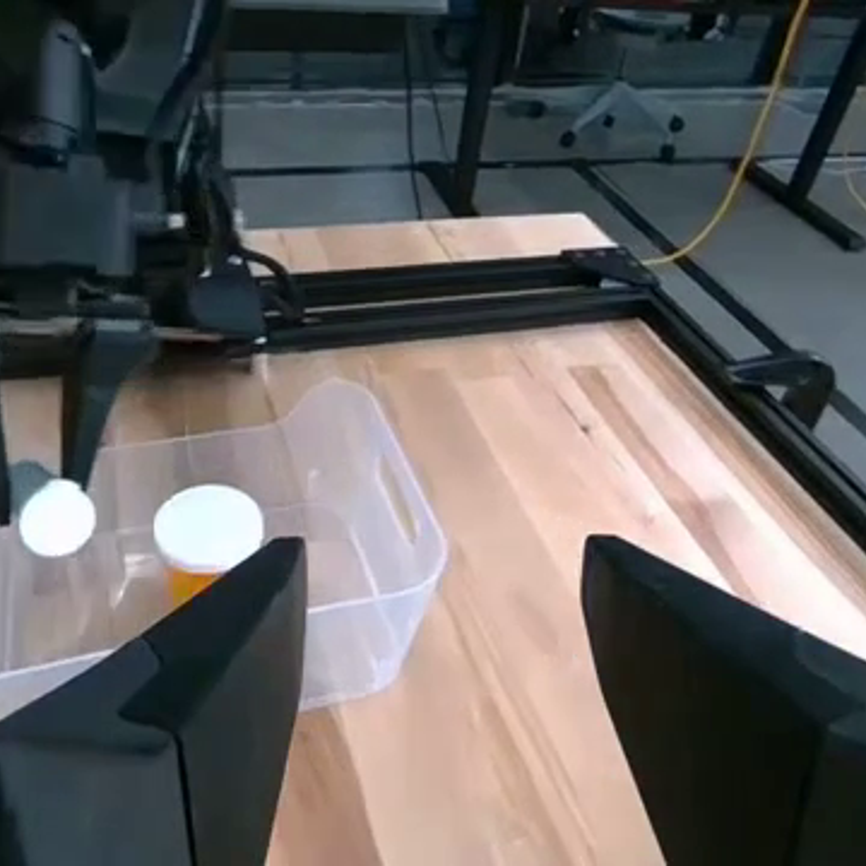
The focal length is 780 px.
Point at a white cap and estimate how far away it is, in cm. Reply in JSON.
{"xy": [208, 525], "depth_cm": 31.5}
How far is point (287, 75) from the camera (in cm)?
325.4
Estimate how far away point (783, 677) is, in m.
0.07
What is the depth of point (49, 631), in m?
0.35
